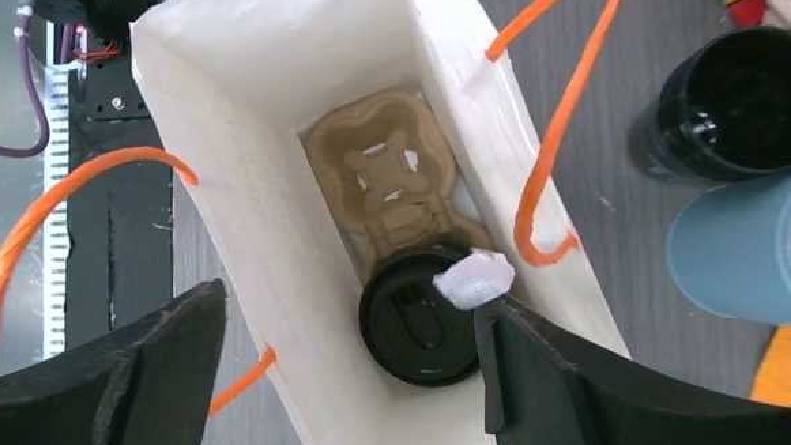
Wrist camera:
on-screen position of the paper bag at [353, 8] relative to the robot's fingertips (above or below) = above
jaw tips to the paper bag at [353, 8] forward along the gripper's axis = 171 mm
